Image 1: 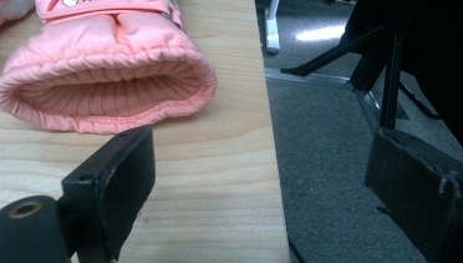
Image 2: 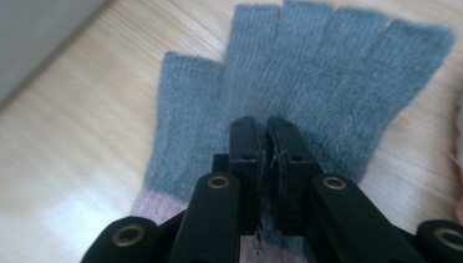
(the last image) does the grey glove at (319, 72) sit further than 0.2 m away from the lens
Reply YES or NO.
NO
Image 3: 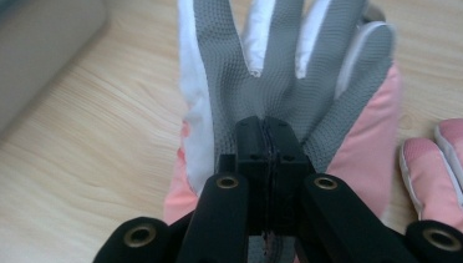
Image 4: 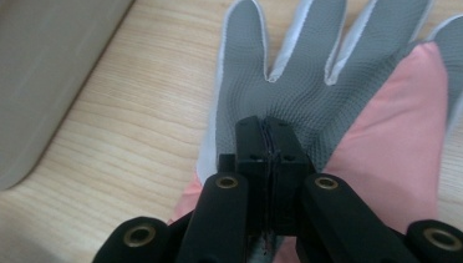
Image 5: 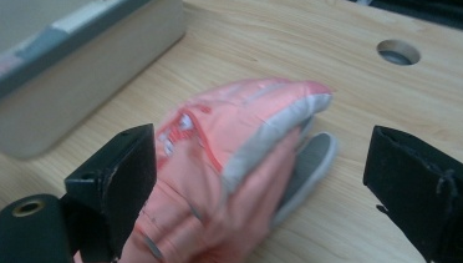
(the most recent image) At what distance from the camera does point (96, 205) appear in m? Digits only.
0.064
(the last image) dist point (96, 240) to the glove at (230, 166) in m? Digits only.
0.090
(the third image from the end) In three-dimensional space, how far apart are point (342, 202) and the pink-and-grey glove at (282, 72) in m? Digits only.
0.087
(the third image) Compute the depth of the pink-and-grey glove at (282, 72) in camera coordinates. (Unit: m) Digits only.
0.137
